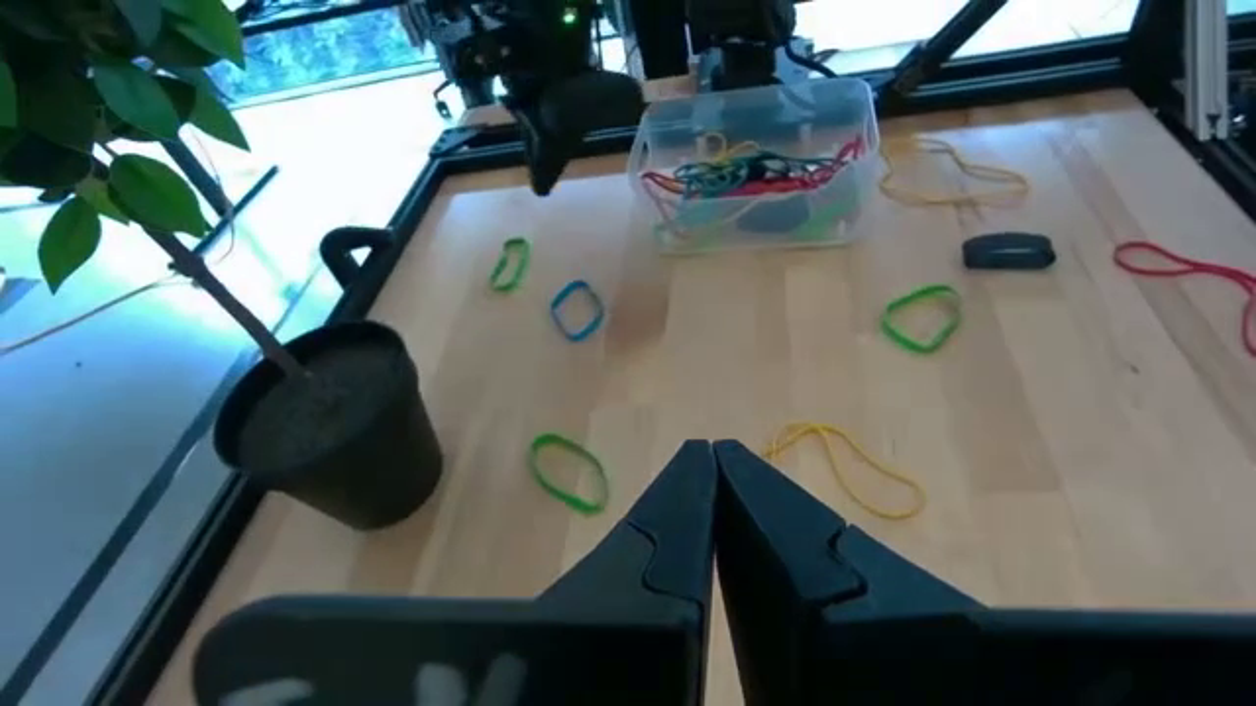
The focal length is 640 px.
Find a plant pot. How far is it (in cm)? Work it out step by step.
Pixel: (324, 434)
Edge pixels: (251, 370), (441, 465)
Apparent span = √((441 - 251)² + (465 - 370)²) = 212 px
Actual span ≈ 13.6 cm
Depth = focal length × actual span / apparent span = 640 × 13.6 / 212 = 41.1 cm
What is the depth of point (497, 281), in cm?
59.0
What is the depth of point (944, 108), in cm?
63.4
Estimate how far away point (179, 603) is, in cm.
39.8
